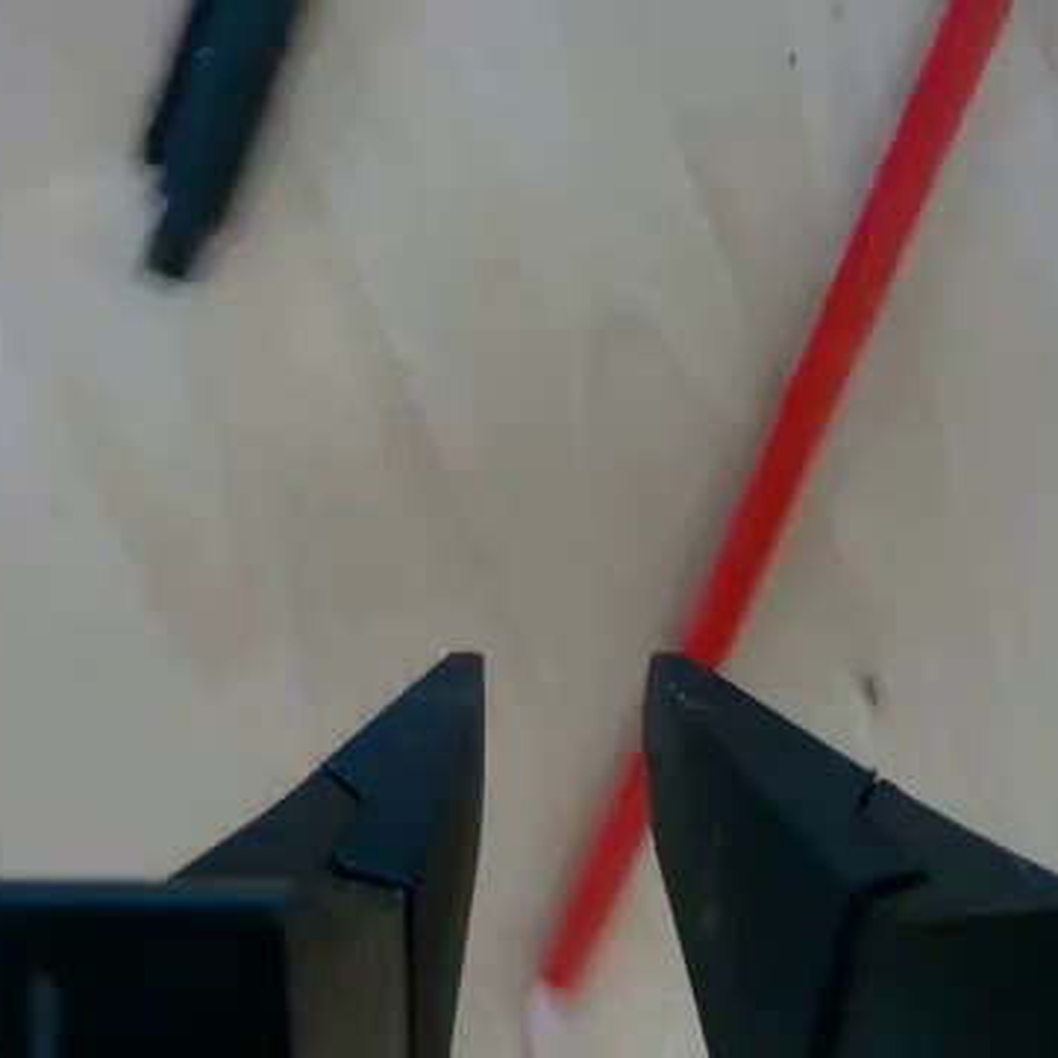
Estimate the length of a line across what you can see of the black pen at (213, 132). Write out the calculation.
Physical size ~ 1.3 cm
Opposite edges: (154, 111), (251, 146)
Size in pixels = sqrt((251 - 154)**2 + (146 - 111)**2) = 103 px
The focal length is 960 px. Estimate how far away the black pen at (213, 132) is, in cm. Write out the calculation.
Distance from the camera = focal length * physical size / size in pixels = 960 * 1.3 / 103 = 12.1 cm
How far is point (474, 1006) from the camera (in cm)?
14.8
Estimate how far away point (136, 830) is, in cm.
14.2
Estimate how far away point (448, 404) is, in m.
0.128
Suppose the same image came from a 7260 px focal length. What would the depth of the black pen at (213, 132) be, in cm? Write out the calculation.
Distance from the camera = focal length * physical size / size in pixels = 7260 * 1.3 / 103 = 91.6 cm
